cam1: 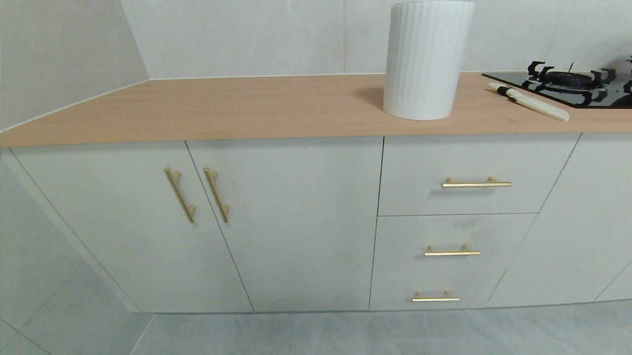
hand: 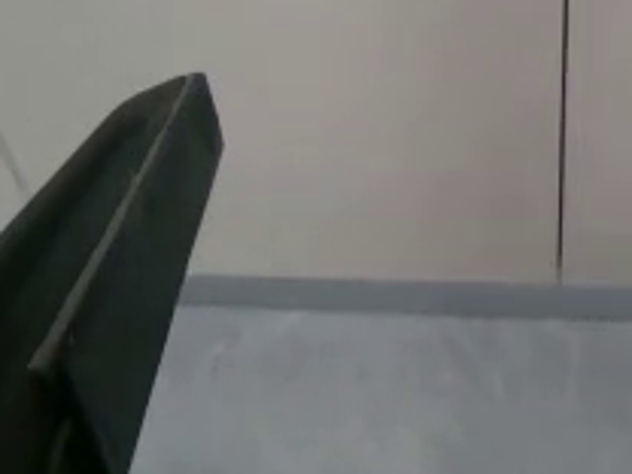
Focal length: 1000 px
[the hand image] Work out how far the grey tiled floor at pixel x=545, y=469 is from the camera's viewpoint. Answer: Estimated at 83.4cm.
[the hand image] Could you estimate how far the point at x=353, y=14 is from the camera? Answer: It's about 63.1cm away.
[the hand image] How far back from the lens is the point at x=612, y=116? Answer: Somewhere near 65.7cm.
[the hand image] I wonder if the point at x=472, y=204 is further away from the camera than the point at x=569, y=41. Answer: Yes
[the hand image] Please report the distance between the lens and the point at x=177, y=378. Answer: Looks like 96.0cm.
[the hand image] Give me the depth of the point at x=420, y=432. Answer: It's about 88.1cm away.
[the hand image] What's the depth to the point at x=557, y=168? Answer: Roughly 70.7cm.
